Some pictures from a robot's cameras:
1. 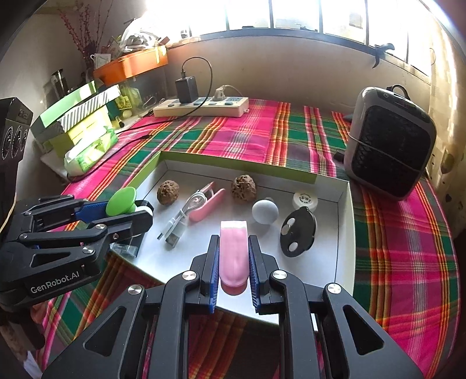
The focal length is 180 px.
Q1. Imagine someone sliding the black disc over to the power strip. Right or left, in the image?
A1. left

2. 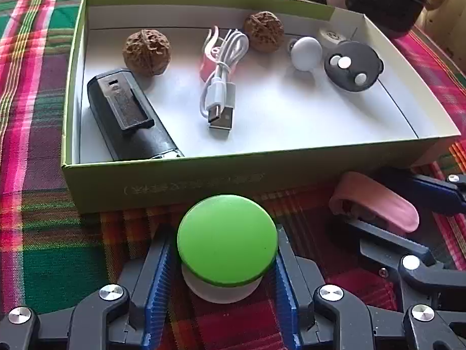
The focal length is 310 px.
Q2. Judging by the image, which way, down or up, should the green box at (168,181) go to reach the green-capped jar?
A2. down

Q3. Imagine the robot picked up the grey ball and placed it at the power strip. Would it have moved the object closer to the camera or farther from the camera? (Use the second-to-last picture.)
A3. farther

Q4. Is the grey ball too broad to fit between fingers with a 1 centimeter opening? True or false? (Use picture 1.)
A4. True.

